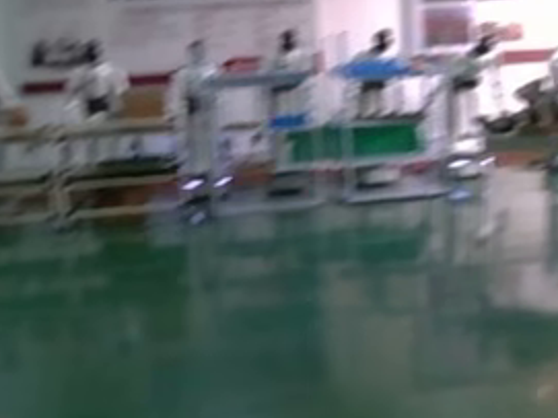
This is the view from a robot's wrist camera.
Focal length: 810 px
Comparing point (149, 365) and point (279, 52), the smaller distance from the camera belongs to point (149, 365).
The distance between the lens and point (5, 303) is four hundred seventy-two centimetres.
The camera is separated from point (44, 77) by six hundred seventy-nine centimetres.
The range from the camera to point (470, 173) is seven hundred twenty centimetres.
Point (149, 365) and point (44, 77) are three hundred eighty-eight centimetres apart.
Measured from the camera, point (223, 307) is four hundred forty-four centimetres away.
